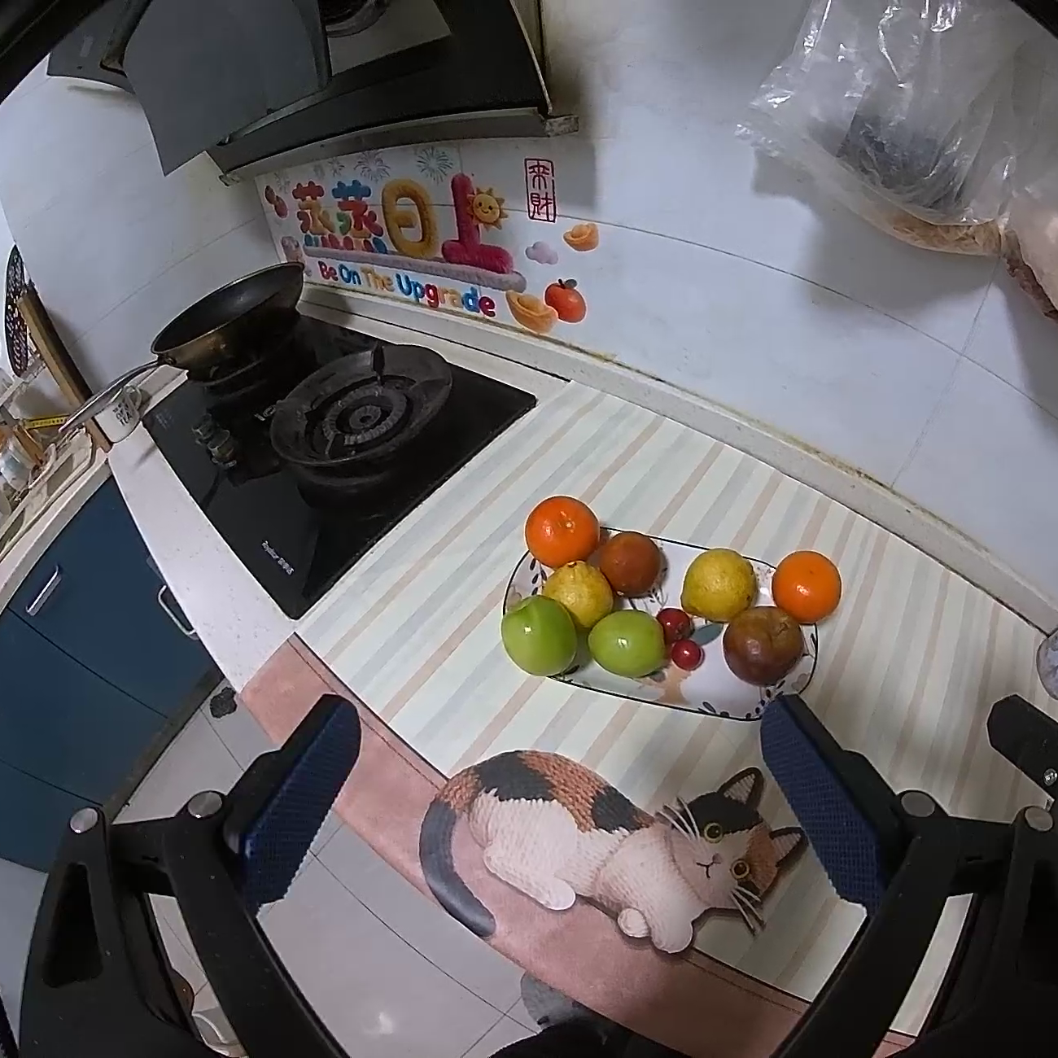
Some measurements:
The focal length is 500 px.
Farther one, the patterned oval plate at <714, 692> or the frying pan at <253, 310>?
The frying pan

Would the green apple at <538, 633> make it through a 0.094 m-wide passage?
Yes

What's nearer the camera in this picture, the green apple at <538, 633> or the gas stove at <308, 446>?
The green apple

